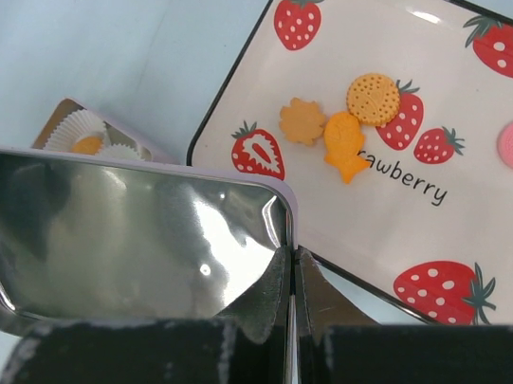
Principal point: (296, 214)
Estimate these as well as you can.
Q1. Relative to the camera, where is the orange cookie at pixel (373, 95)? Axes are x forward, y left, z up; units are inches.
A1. (13.1, -2.7, 4.2)

